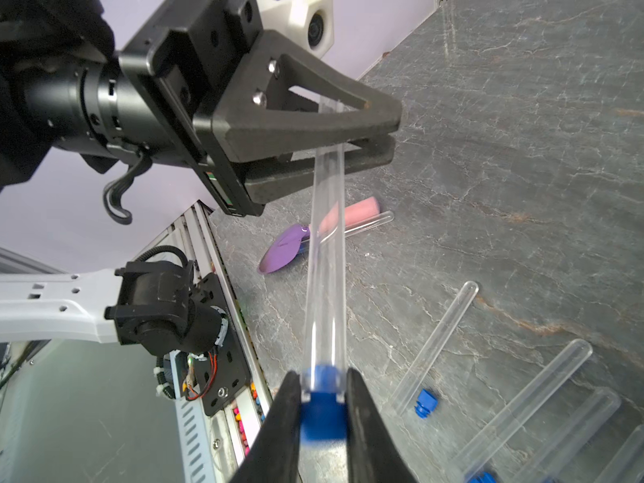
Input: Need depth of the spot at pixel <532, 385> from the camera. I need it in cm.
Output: Maybe 23.5cm.
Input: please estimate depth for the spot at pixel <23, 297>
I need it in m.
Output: 0.258m.
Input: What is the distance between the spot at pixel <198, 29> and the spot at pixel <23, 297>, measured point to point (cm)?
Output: They're about 31.1cm apart.
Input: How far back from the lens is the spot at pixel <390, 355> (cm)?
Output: Estimated at 29.2cm.
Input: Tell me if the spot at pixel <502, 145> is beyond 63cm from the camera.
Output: Nope
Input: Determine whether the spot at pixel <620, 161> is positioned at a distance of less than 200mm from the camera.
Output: Nope
